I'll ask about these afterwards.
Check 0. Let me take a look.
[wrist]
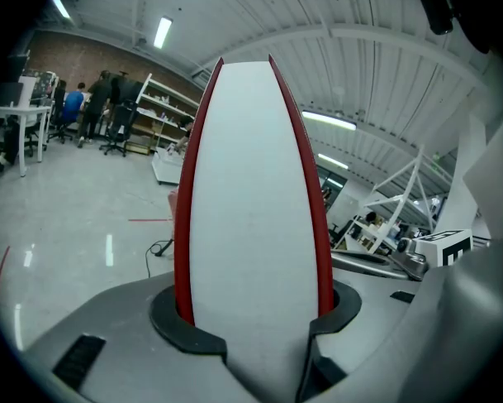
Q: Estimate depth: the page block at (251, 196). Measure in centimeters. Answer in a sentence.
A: The distance between the lens and the page block at (251, 196) is 6.2 cm.
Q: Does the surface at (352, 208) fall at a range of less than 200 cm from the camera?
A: Nope.
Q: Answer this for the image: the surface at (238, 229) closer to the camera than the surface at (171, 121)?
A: Yep.
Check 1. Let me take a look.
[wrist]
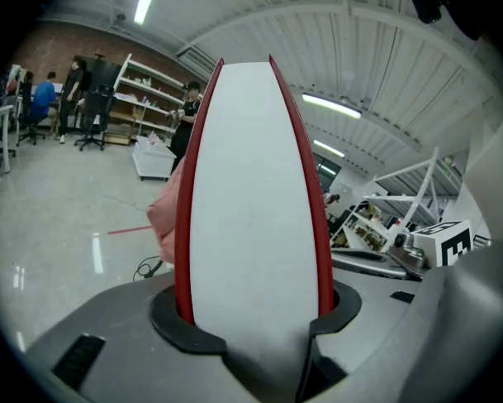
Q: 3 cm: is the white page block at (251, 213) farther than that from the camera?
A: Yep.
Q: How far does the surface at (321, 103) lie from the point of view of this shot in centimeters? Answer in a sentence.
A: The estimated depth of the surface at (321, 103) from the camera is 176.2 cm.
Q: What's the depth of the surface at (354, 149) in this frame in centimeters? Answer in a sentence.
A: The surface at (354, 149) has a depth from the camera of 326.9 cm.
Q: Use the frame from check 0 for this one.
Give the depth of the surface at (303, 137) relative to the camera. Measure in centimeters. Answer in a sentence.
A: The surface at (303, 137) appears at a camera distance of 7.1 cm.
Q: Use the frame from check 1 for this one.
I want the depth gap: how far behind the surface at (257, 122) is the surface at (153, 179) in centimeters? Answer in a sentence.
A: Subtracting the depth of the surface at (257, 122) from that of the surface at (153, 179) gives 155.6 cm.
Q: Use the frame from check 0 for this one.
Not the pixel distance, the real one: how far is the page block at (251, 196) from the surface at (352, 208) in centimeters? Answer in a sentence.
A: The vector from the page block at (251, 196) to the surface at (352, 208) has a length of 622.3 cm.
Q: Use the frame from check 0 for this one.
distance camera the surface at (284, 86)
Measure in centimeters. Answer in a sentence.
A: The range from the camera to the surface at (284, 86) is 8.4 cm.
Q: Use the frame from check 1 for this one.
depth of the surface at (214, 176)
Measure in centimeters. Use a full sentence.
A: The distance between the camera and the surface at (214, 176) comes out to 7.1 cm.
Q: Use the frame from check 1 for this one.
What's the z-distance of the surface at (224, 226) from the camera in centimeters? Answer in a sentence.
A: By my estimate, the surface at (224, 226) is 6.4 cm from the camera.
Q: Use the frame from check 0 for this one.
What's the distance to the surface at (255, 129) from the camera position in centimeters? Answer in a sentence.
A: Seen from the camera, the surface at (255, 129) lies at a depth of 7.2 cm.
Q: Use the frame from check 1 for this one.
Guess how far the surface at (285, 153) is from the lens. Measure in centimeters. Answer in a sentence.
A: Relative to the camera, the surface at (285, 153) sits at a depth of 7.3 cm.
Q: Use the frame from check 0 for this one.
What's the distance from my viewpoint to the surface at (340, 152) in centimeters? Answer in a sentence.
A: Seen from the camera, the surface at (340, 152) lies at a depth of 360.3 cm.
